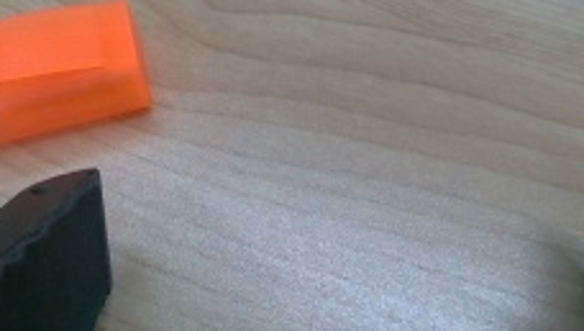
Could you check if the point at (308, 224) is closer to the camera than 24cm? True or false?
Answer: True.
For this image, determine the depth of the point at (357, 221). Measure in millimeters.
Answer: Approx. 108mm.
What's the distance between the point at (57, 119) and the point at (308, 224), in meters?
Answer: Approx. 0.05m.
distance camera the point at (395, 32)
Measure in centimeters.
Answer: Approx. 13cm.
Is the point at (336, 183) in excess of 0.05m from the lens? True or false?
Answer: True.
